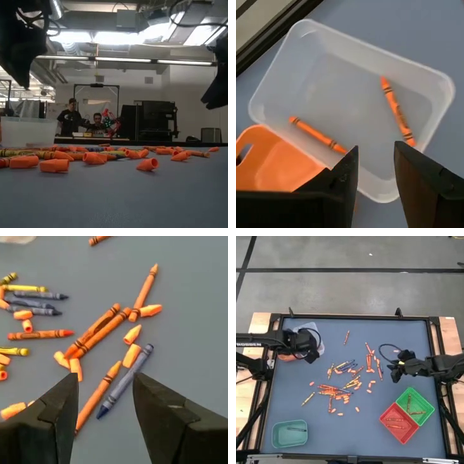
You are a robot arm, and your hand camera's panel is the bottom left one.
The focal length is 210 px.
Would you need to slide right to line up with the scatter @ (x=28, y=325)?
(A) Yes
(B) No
(B) No
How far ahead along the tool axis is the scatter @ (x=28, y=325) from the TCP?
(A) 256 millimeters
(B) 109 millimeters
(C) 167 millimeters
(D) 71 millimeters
(C) 167 millimeters
